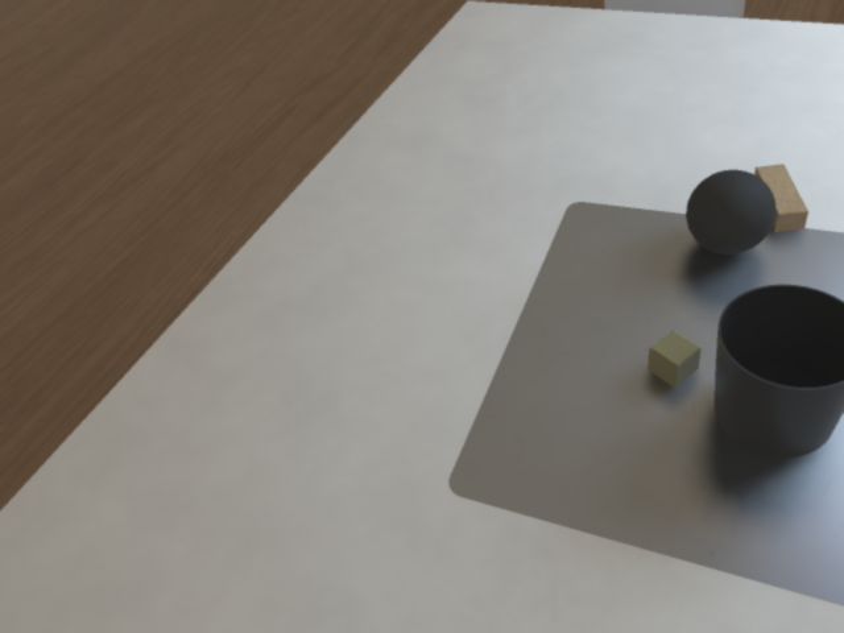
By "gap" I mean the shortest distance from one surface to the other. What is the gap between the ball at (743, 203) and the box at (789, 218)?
~0.010 meters

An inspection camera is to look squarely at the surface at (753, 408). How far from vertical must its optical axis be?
~86°

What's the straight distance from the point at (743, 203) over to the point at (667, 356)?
~0.140 meters

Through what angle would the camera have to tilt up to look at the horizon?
~45°

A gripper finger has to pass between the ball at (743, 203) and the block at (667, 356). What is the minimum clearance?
~0.094 meters

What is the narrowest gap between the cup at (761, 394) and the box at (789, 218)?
~0.143 meters

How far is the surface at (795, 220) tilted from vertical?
~0°

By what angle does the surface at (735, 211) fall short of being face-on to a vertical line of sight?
~50°

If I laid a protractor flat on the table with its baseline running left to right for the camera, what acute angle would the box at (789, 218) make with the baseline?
~89°

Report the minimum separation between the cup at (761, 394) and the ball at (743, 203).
~0.096 meters

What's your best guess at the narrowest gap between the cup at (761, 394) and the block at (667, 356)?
~0.018 meters

